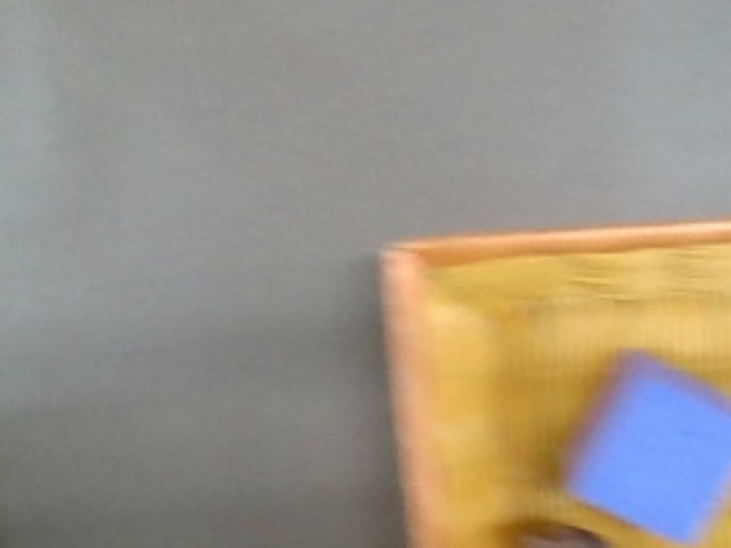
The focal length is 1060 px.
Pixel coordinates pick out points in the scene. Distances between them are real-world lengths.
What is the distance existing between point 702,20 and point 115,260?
0.31 metres

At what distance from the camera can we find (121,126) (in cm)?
56.1

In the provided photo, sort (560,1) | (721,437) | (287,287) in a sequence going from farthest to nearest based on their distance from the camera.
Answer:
(287,287) → (560,1) → (721,437)

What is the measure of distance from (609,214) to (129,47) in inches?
9.91

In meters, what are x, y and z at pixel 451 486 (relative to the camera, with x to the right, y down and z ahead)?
(0.039, 0.096, 0.468)

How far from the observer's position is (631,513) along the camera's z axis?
0.44m

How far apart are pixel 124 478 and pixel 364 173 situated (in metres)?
0.20

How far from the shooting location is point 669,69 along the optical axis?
49.9cm

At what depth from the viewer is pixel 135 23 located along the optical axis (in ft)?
1.83

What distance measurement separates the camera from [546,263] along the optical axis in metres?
0.45

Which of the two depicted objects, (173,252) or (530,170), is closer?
(530,170)

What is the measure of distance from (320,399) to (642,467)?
17.5 centimetres

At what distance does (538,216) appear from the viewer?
515 millimetres

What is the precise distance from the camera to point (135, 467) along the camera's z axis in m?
0.57

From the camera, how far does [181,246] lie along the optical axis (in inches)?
21.91

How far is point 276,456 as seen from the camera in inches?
21.59

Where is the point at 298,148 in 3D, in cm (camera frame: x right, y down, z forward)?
(-3.1, -6.0, 54.1)

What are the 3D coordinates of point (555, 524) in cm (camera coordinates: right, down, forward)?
(8.5, 11.3, 46.1)

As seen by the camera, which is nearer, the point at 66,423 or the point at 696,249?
the point at 696,249

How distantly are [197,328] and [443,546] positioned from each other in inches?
7.03

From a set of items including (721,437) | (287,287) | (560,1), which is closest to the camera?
(721,437)

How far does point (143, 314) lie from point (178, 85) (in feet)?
0.38
